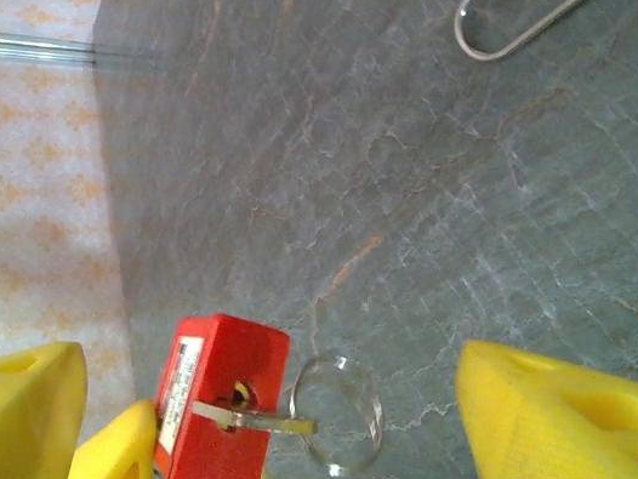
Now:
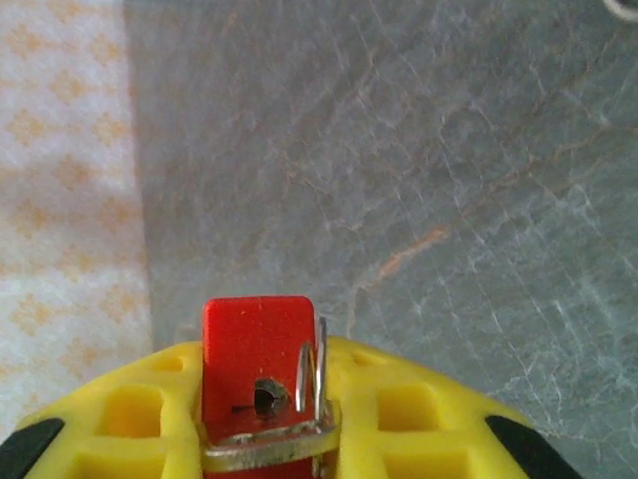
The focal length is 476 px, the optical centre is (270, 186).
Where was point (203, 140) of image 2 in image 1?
[174, 189]
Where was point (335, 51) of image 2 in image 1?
[281, 99]
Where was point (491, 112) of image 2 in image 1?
[401, 135]
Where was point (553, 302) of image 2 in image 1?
[461, 279]
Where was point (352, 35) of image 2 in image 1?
[294, 85]
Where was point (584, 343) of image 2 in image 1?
[485, 307]
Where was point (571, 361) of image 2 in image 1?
[479, 324]
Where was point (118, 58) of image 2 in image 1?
[89, 123]
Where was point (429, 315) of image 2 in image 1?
[375, 311]
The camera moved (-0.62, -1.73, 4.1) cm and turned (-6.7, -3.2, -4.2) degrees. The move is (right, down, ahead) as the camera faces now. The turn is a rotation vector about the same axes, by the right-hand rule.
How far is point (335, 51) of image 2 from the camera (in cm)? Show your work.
Same point in image 1: (281, 99)
Lens distortion: small
With the camera's turn undone = (281, 99) rotated by (6.7, 3.2, 4.2) degrees = (317, 42)
Shift in x = 317 − 335 = -18 px
Pixels from centre = 317 − 270 = 47 px
Depth = (focal length × move right − pixels from centre × move ahead) ÷ shift = (476 × (-0.62) − 47 × 4.1) ÷ (-18) = (-295.12 − 192.7) ÷ (-18) = -487.82 ÷ (-18) = 27.1 cm
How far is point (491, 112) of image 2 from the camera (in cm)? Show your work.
Same point in image 1: (401, 135)
Lens distortion: small
With the camera's turn undone = (401, 135) rotated by (6.7, 3.2, 4.2) degrees = (438, 88)
Shift in x = 438 − 491 = -53 px
Pixels from centre = 438 − 270 = 168 px
Depth = (focal length × move right − pixels from centre × move ahead) ÷ shift = (476 × (-0.62) − 168 × 4.1) ÷ (-53) = (-295.12 − 688.8) ÷ (-53) = -983.92 ÷ (-53) = 18.6 cm
